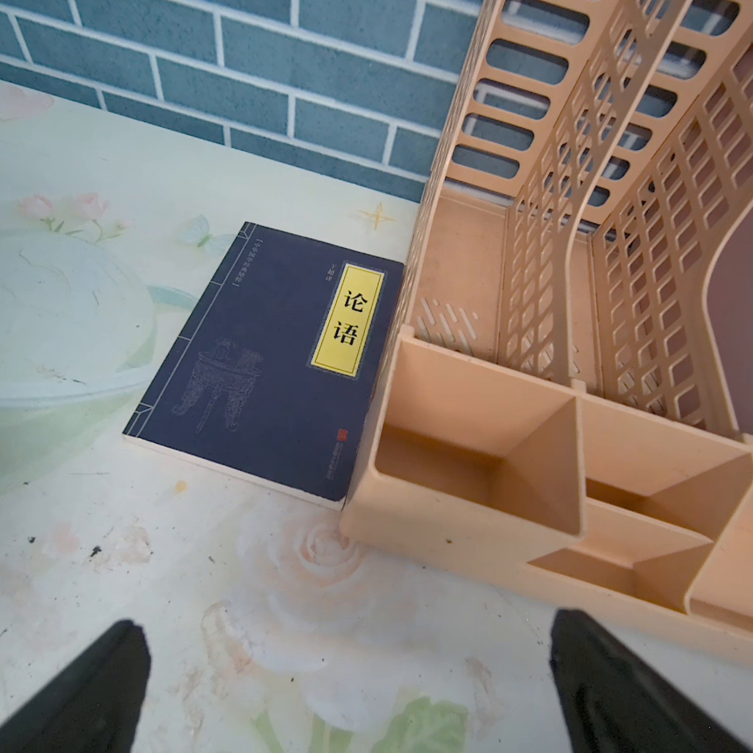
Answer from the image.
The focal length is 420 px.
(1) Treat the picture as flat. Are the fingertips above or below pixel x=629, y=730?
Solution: above
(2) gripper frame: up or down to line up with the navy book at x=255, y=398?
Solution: down
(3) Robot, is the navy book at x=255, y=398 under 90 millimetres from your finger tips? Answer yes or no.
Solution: no
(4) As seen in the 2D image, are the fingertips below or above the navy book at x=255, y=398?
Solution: below
